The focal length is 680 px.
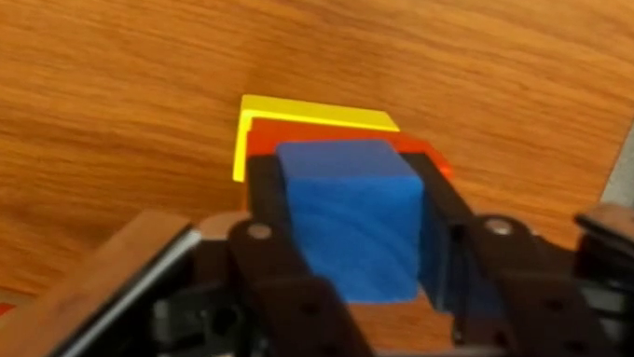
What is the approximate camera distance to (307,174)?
0.516 feet

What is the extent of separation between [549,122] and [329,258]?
0.585 ft

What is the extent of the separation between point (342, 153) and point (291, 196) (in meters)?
0.024

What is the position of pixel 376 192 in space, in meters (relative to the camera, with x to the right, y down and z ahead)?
(0.013, 0.003, 0.156)

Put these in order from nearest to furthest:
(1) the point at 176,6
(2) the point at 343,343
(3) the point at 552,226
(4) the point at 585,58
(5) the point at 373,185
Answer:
(2) the point at 343,343 → (5) the point at 373,185 → (1) the point at 176,6 → (4) the point at 585,58 → (3) the point at 552,226

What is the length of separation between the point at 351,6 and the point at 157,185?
0.115 meters

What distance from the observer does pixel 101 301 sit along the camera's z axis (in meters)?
0.104

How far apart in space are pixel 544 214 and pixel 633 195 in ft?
3.079

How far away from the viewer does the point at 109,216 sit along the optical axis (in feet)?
1.000

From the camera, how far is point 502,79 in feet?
0.974

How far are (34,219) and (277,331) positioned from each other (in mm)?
241

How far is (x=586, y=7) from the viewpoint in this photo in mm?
290

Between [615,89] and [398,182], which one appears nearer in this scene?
[398,182]

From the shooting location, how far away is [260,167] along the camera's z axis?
16.7 cm

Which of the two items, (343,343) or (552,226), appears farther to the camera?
(552,226)

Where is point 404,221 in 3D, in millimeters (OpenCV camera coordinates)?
(19, 9, 159)

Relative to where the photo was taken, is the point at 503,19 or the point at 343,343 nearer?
the point at 343,343

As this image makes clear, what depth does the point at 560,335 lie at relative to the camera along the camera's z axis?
9.8 centimetres

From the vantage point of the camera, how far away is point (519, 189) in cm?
31.4

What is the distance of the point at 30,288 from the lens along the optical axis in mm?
315

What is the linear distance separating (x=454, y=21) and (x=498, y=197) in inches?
3.17

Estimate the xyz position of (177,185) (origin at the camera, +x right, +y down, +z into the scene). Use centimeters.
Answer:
(-6.2, 0.3, 30.2)

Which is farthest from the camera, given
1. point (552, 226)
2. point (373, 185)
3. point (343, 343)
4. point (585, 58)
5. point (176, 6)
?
point (552, 226)
